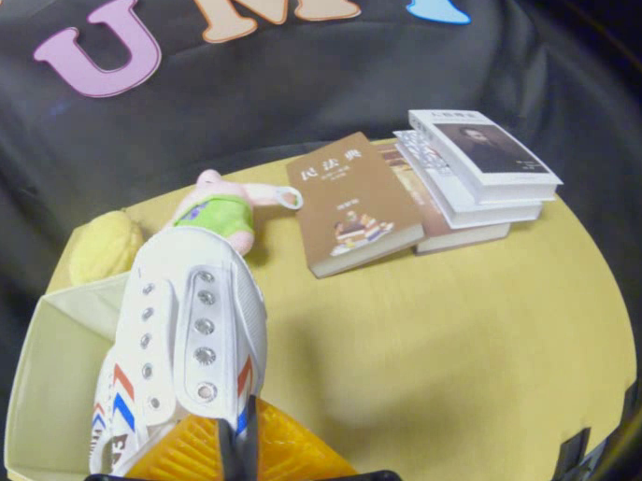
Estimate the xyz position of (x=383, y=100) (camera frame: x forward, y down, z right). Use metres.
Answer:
(0.680, -0.398, 0.176)

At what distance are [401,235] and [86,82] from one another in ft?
2.620

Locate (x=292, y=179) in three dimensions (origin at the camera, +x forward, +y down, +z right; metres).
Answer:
(0.548, -0.127, -0.046)

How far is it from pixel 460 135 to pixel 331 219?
0.975ft

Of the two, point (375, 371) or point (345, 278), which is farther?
point (345, 278)

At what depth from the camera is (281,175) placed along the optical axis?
0.627 m

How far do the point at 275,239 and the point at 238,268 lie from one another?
0.324 m

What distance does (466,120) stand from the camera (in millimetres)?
516

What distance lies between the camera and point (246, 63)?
0.578 m

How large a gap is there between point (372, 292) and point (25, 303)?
0.904 meters

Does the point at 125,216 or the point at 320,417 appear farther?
the point at 125,216

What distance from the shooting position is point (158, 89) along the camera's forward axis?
22.77 inches

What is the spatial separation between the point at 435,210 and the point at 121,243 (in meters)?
0.510

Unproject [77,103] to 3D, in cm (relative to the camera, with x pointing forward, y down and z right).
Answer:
(52.3, -44.6, -56.7)

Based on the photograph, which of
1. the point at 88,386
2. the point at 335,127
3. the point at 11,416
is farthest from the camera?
the point at 335,127

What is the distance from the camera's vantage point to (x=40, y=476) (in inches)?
4.39

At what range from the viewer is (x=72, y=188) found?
674 mm

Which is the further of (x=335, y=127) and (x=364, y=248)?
(x=335, y=127)

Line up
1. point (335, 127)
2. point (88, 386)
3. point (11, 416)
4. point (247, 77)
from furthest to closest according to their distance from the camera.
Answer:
point (335, 127) > point (247, 77) > point (88, 386) > point (11, 416)

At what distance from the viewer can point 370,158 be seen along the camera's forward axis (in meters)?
0.501

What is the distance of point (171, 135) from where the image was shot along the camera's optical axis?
0.677 m

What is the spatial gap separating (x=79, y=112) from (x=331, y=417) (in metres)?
0.913

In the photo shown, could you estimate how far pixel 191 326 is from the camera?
0.127 m
